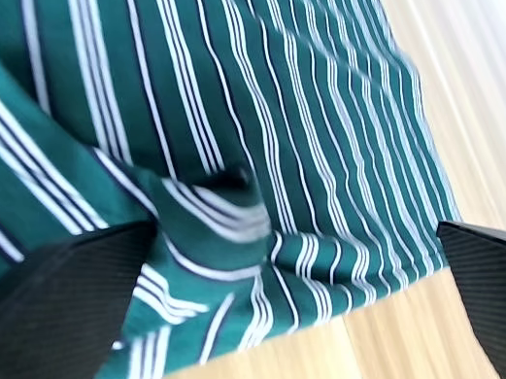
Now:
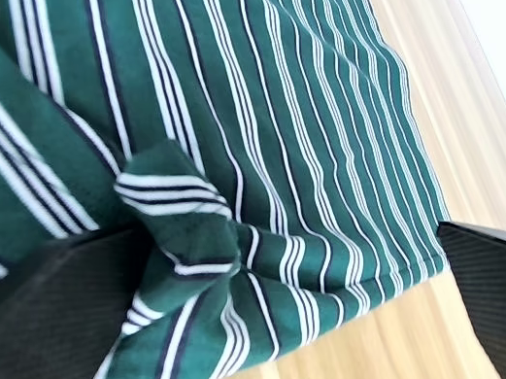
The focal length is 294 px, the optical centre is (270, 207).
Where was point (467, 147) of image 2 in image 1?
[477, 113]
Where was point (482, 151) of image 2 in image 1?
[492, 118]
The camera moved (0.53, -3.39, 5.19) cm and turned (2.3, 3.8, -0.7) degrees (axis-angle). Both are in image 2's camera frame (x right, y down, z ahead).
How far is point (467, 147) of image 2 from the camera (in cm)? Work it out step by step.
Same point in image 1: (477, 113)
Lens distortion: small
Corrected for the turn = (477, 113) rotated by (-2.3, -3.8, 0.7) degrees = (448, 132)
Parallax in x = 448 - 467 = -19 px
Pixels from centre = 448 - 270 = 178 px
Depth = (focal length * move right - pixels from centre * move ahead) / parallax = (294 * 0.53 - 178 * 5.19) / (-19) = (155.82 - 923.82) / (-19) = -768 / (-19) = 40.4 cm
